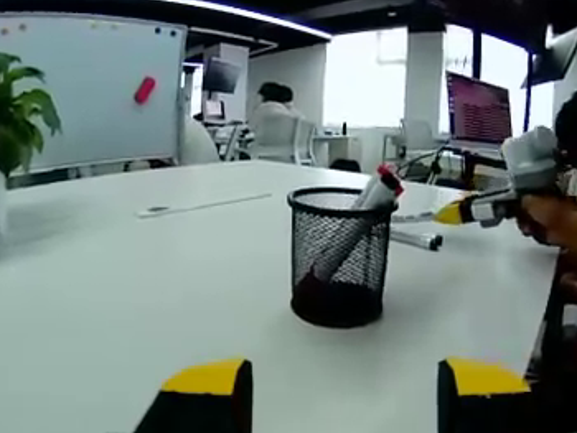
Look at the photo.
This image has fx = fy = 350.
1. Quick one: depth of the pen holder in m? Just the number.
0.249
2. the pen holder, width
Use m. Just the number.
0.074
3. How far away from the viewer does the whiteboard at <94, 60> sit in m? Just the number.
1.005
